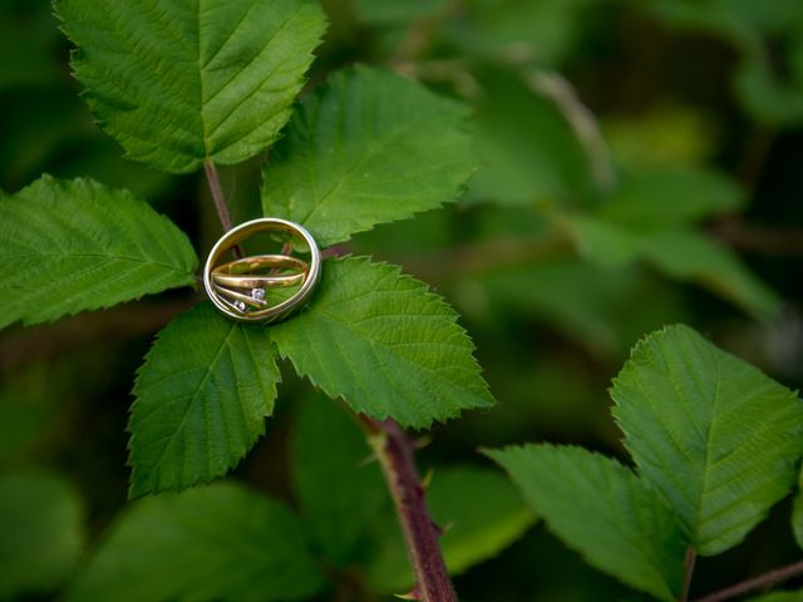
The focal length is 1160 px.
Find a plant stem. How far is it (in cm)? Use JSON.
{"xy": [220, 201], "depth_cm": 22.3}
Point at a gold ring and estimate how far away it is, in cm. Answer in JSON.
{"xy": [259, 286], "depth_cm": 21.4}
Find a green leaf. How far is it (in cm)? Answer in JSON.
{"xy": [384, 345], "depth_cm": 21.0}
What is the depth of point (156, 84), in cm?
22.3
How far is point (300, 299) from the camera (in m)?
0.21
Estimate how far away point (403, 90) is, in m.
0.25
